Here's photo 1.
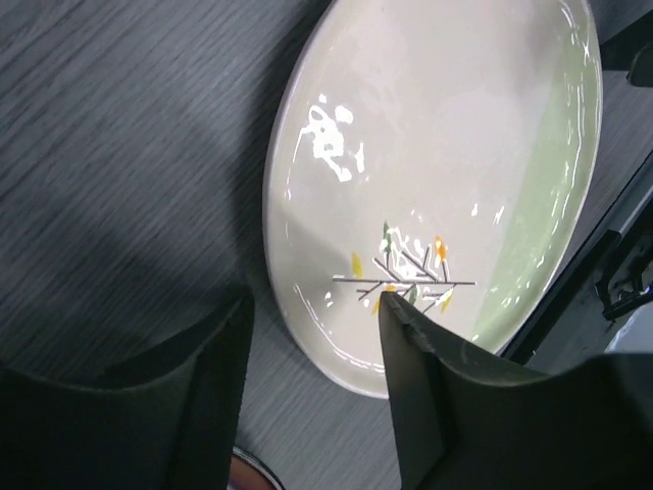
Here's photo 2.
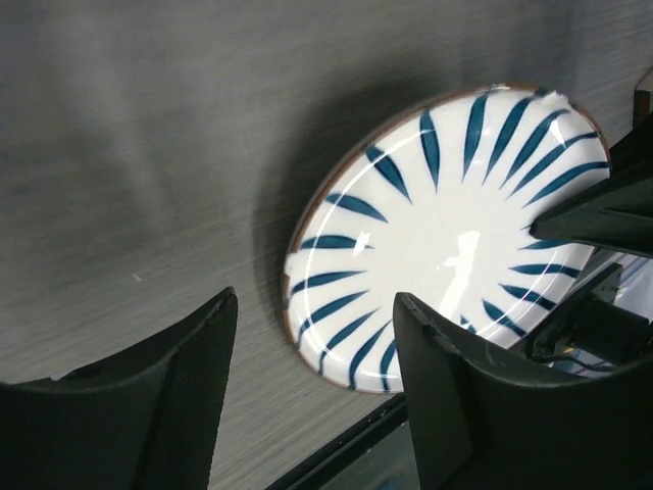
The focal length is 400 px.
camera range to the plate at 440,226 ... 9.0 in
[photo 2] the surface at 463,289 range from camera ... 10.2 in
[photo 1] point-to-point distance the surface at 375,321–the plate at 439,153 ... 3.1 in
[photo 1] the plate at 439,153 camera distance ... 6.8 in
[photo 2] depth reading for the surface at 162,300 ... 6.9 in
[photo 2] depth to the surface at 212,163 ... 6.6 in
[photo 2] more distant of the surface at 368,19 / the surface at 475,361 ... The surface at 368,19
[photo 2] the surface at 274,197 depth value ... 7.5 in
